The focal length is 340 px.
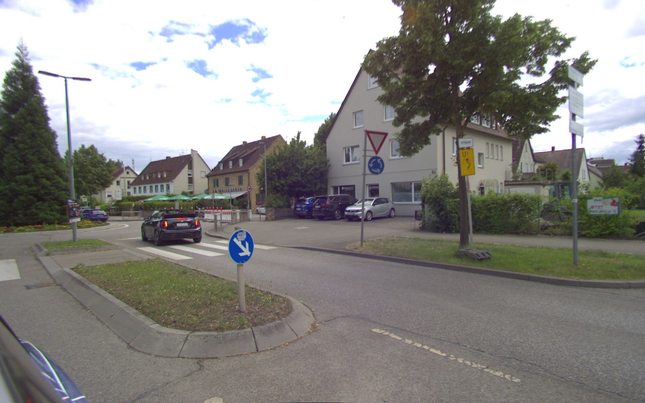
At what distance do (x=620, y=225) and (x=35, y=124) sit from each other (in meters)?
31.9

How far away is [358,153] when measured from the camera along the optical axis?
26.7 metres

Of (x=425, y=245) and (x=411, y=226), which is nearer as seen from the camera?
(x=425, y=245)

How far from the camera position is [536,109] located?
867 cm

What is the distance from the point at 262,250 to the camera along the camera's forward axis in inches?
427

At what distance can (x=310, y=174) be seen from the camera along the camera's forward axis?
27.2 meters

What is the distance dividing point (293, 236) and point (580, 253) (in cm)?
963

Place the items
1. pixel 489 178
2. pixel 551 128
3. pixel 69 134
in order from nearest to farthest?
pixel 551 128 → pixel 69 134 → pixel 489 178

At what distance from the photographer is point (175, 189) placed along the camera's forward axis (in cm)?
6492

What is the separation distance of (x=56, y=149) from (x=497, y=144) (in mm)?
34685

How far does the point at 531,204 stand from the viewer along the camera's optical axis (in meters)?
12.0

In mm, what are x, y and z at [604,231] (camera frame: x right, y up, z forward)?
(9338, -993, 10896)

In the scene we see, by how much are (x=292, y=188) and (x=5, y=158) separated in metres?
19.4

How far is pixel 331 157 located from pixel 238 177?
27.1m

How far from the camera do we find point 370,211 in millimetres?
21130

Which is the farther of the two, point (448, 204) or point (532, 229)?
point (448, 204)

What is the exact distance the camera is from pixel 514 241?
10356mm

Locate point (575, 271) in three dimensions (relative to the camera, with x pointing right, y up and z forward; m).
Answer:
(4.86, -1.31, 6.32)

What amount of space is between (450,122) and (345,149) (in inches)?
725

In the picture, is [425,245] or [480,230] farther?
[480,230]

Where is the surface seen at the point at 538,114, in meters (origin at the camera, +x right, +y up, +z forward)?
(5.86, 2.22, 8.89)

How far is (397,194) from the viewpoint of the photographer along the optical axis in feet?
80.5

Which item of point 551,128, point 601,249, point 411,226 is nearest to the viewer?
point 601,249
